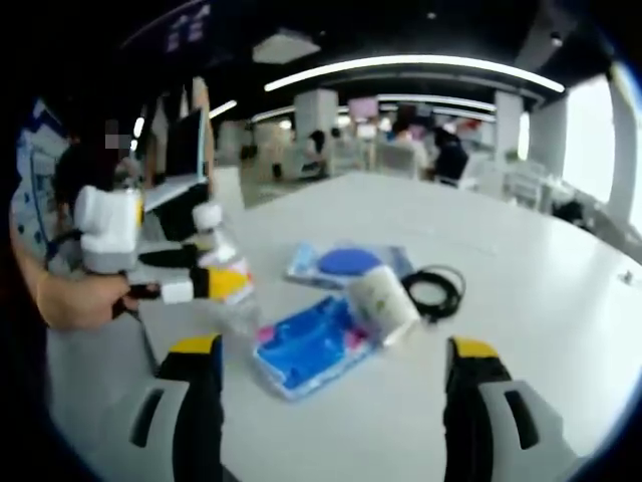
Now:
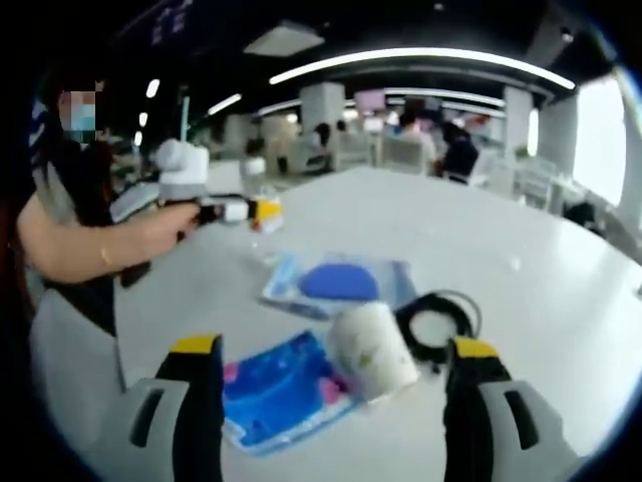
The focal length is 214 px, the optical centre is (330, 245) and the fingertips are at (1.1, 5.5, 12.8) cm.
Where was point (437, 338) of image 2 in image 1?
[432, 300]
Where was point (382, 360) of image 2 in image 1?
[393, 304]
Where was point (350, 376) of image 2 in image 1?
[368, 322]
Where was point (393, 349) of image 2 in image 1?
[400, 296]
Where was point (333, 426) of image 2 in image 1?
[356, 367]
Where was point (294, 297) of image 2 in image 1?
[314, 274]
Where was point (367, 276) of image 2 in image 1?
[372, 257]
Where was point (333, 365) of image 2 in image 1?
[353, 317]
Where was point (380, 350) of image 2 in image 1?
[391, 296]
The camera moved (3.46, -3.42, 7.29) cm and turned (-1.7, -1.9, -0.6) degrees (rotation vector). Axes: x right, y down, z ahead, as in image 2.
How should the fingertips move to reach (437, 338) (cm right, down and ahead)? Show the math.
In image 1: (432, 300)
Lens distortion: too large to triangulate
Depth ≈ 21.8 cm
Right of the camera ≈ 13.1 cm
Down from the camera ≈ 11.4 cm
Offset = (right, down, depth) - fingertips = (13.1, 11.4, 21.8) - (1.1, 5.5, 12.8) = (12.0, 5.9, 9.0) cm
If I closed now, would that point be between the fingertips? no
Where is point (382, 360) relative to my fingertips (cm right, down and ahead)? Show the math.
In image 1: (393, 304)
Lens distortion: too large to triangulate
Depth ≈ 15.1 cm
Right of the camera ≈ 4.3 cm
Down from the camera ≈ 9.4 cm
Offset = (right, down, depth) - fingertips = (4.3, 9.4, 15.1) - (1.1, 5.5, 12.8) = (3.2, 3.9, 2.3) cm
If I closed now, would that point be between the fingertips? no
